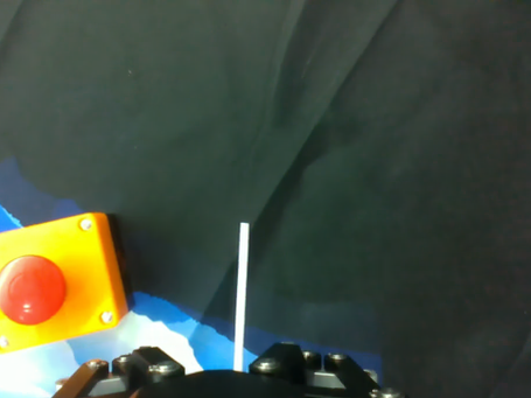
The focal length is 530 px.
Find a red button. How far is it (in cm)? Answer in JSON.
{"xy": [29, 291], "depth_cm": 29.7}
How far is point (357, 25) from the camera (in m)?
0.38
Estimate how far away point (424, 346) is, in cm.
38.0
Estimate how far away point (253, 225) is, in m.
0.38
